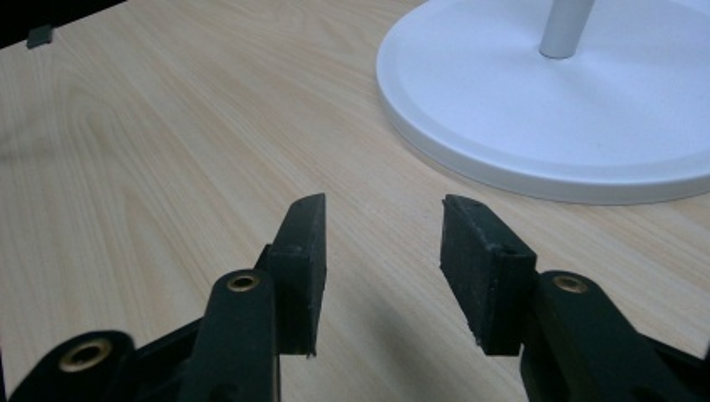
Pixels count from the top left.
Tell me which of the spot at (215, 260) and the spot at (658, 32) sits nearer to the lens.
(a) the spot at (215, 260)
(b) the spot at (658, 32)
(a) the spot at (215, 260)

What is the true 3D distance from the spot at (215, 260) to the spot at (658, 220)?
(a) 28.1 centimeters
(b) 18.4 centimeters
(b) 18.4 centimeters

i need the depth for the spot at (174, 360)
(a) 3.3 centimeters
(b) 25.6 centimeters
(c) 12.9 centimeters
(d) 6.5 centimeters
(d) 6.5 centimeters

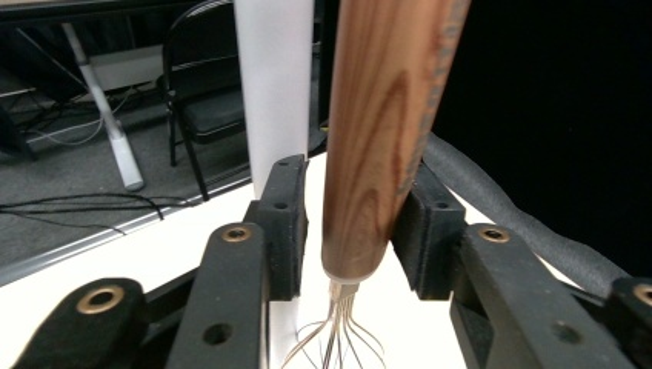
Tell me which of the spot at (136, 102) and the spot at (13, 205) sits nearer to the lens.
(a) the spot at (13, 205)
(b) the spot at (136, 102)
(a) the spot at (13, 205)

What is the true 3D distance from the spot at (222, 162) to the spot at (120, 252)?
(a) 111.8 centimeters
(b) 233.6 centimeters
(a) 111.8 centimeters

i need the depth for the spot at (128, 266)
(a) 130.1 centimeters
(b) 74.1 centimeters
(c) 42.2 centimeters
(c) 42.2 centimeters

